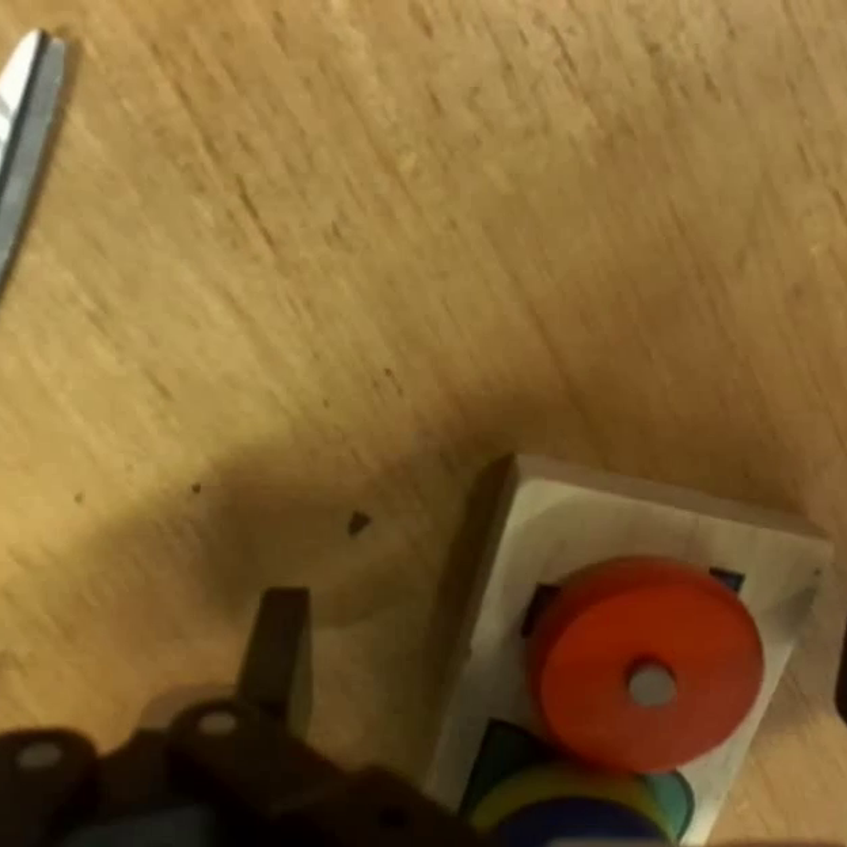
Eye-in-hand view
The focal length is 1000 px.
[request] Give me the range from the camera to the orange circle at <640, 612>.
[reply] 15.3 cm
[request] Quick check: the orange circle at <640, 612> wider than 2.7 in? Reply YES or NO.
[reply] NO
